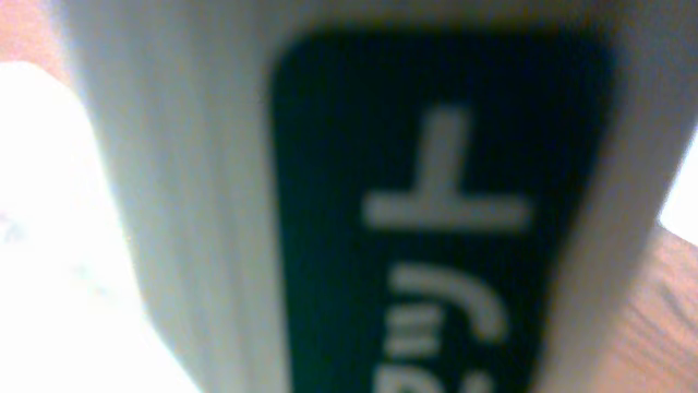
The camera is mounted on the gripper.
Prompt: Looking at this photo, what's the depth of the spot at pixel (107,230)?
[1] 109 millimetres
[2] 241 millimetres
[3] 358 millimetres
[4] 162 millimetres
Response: [3]

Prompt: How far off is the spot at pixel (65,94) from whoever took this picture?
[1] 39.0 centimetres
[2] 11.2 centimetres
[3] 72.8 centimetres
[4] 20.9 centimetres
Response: [1]

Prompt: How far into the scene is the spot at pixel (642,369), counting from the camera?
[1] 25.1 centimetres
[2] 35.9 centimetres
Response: [2]

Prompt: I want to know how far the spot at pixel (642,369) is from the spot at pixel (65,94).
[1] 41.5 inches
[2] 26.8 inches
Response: [2]

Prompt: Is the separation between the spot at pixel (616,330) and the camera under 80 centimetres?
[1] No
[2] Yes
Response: [2]

